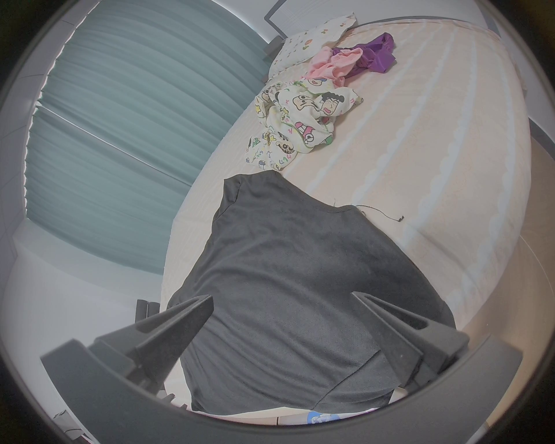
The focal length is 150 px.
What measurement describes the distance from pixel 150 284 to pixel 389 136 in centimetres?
295.5

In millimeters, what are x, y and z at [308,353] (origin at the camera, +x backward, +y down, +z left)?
(-133, 146, -35)

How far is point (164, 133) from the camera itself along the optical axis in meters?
1.09

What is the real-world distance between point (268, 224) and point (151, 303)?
104.43 inches

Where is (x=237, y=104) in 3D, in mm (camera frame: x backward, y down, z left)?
(-1225, -1164, 398)

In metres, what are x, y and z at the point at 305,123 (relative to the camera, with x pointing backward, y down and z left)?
(-0.218, -0.163, -0.046)

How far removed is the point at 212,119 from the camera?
1.22m

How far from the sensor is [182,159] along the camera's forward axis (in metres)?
1.29

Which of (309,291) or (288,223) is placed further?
(288,223)

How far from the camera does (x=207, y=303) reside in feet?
0.27

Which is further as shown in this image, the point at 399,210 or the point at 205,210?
the point at 205,210

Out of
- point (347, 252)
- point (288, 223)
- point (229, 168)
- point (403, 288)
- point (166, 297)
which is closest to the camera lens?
point (403, 288)

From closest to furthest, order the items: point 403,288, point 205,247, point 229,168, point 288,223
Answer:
point 403,288 → point 288,223 → point 205,247 → point 229,168

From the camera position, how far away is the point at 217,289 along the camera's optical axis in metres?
0.30

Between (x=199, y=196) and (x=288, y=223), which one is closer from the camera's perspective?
(x=288, y=223)

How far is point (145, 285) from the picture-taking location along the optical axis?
1.76m

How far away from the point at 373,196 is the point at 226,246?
0.989 feet

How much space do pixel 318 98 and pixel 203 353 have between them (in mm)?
583

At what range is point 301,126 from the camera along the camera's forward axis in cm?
22.9

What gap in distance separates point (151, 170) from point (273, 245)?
171.2 cm

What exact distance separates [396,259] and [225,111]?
1.69m

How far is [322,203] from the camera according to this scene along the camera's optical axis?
0.21 m

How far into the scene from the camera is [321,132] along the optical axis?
226 millimetres
